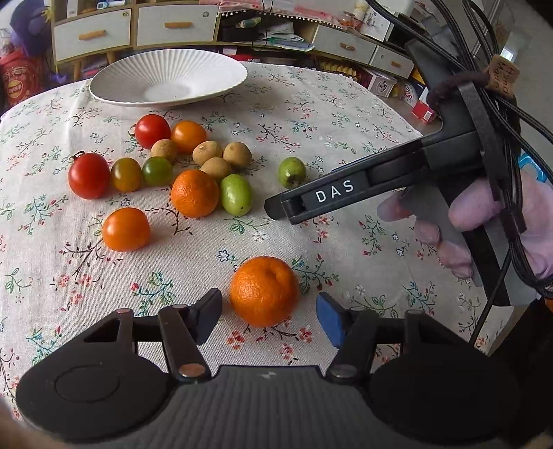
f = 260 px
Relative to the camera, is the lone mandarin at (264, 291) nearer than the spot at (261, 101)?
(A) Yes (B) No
A
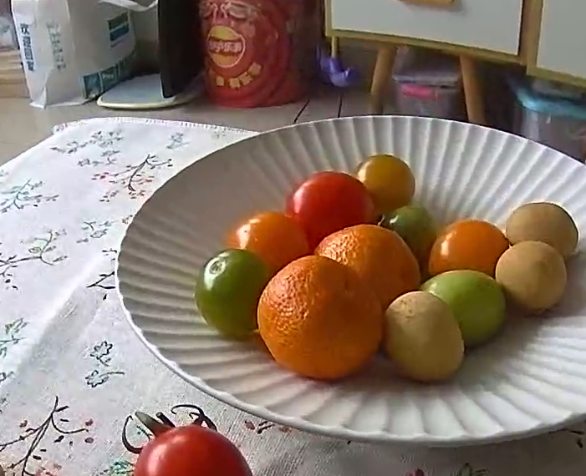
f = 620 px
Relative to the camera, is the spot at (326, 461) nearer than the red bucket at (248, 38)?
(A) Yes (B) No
A
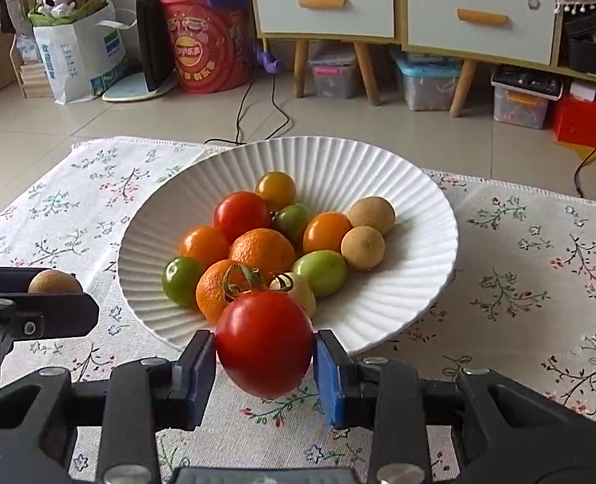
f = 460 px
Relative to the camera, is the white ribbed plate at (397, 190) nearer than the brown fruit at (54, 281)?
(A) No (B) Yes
A
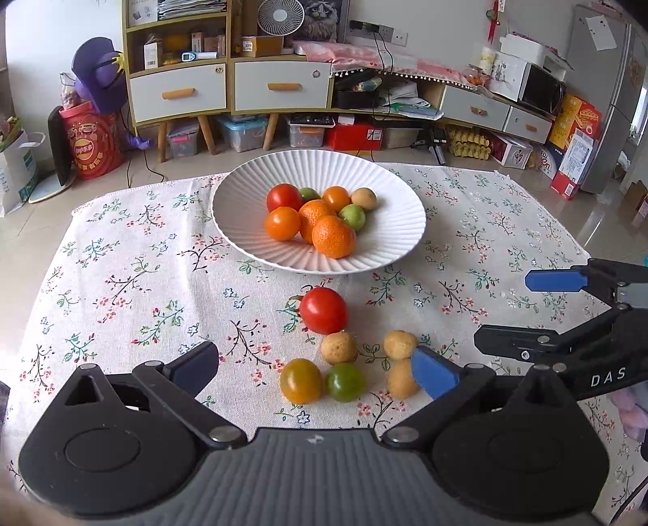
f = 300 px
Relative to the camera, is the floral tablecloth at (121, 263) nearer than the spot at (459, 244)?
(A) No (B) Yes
B
